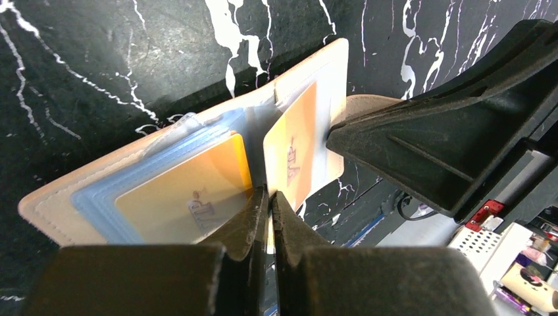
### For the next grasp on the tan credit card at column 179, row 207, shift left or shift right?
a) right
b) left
b)

